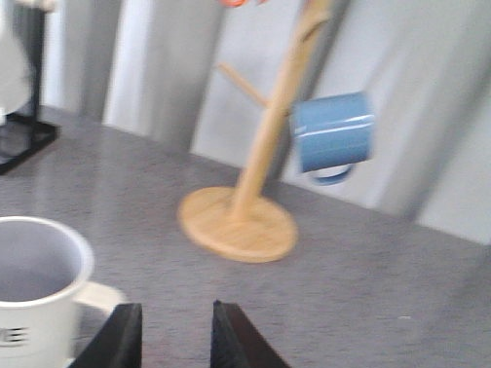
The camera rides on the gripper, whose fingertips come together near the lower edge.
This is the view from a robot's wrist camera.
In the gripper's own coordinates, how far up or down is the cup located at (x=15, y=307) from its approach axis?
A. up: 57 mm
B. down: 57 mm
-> B.
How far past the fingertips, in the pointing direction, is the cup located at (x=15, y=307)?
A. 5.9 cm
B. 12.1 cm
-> B.
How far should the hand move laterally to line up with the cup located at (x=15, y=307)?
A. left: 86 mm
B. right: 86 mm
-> A.
